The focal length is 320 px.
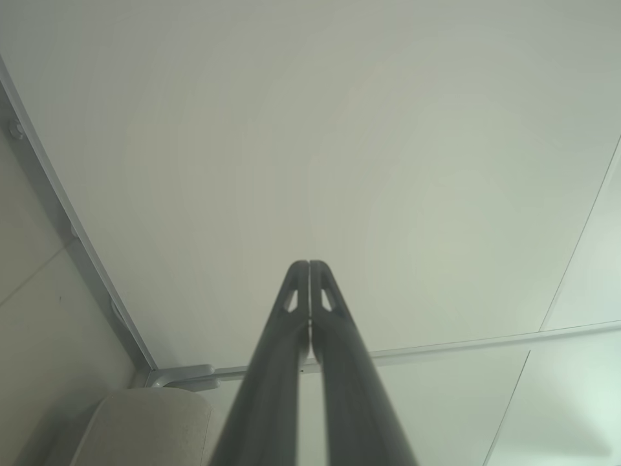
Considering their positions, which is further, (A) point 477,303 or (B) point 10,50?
(A) point 477,303

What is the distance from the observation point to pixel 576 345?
93.9 centimetres

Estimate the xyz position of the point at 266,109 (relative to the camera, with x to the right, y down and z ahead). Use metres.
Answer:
(-0.078, -0.225, 0.587)

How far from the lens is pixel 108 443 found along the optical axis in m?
0.527

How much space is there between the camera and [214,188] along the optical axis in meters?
0.655

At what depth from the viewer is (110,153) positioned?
607mm

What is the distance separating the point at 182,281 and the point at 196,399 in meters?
0.275

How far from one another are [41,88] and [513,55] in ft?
2.753

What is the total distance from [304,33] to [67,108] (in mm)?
440

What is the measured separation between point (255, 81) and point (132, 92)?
0.218 meters

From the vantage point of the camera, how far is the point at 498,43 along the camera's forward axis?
0.550m

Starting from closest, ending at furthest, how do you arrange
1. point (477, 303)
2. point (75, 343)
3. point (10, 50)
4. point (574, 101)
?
point (10, 50)
point (574, 101)
point (75, 343)
point (477, 303)

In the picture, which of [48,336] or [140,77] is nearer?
[140,77]

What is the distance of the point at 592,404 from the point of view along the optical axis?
44.55 inches

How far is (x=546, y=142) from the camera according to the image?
0.639 meters

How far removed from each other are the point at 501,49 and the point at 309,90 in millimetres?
349

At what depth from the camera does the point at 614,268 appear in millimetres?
815

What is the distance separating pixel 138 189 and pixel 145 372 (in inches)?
24.56

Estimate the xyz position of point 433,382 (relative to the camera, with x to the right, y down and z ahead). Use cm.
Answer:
(41.4, 50.2, 101.7)

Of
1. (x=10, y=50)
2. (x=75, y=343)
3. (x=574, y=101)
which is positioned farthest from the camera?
(x=75, y=343)

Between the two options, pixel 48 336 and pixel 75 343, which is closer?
pixel 48 336

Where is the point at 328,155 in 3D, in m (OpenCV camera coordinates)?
(0.038, -0.155, 0.636)

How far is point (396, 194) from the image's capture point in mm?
686
